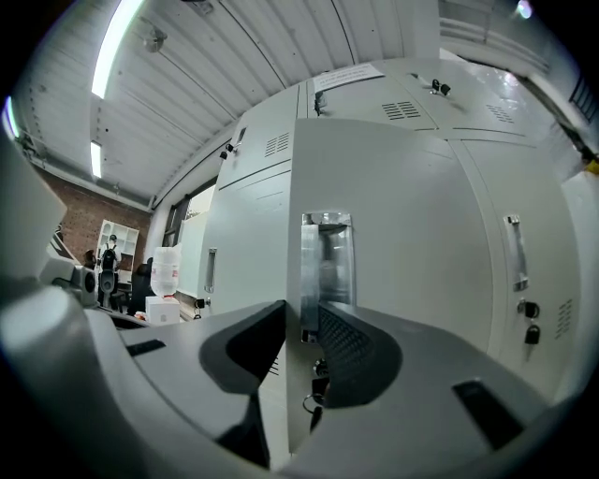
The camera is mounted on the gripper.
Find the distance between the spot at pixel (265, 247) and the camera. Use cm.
25.0 cm, roughly.
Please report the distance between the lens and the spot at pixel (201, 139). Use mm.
Its depth is about 1660 mm.
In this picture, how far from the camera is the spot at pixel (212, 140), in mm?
About 1595 mm.
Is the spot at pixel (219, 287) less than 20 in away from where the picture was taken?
Yes.
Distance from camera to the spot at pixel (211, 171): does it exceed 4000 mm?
No.
